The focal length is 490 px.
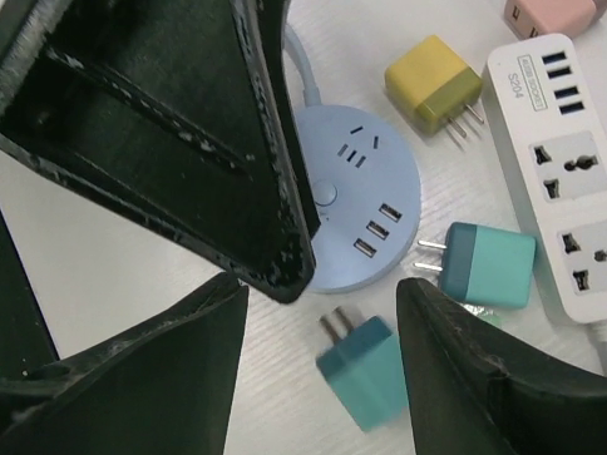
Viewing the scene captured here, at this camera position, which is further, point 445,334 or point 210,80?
point 210,80

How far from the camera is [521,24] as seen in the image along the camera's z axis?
289 mm

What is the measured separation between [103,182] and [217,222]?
28 millimetres

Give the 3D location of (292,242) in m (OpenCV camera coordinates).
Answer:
(-0.003, 0.004, 0.124)

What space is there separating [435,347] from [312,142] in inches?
7.93

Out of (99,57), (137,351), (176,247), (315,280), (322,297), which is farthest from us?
(176,247)

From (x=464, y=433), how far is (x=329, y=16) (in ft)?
1.00

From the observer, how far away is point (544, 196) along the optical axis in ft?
0.82

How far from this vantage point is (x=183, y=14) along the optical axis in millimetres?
112

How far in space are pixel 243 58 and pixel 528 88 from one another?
0.21 m

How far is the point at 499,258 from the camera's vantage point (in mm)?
254

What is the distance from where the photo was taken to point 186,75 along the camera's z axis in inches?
4.52

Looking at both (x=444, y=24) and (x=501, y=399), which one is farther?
(x=444, y=24)

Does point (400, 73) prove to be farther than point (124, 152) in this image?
Yes

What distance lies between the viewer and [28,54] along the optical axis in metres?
0.10

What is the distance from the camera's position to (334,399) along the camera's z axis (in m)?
0.28

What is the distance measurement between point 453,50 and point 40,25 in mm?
263

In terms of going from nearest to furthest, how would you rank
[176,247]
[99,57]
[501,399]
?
[501,399], [99,57], [176,247]

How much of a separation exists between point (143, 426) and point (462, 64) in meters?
0.27

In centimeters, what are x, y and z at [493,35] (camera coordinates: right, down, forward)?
(12.0, -12.2, 30.3)

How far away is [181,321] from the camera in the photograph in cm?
10.0

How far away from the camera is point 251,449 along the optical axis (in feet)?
0.94

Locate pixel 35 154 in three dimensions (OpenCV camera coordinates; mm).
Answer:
(-58, -16, 110)
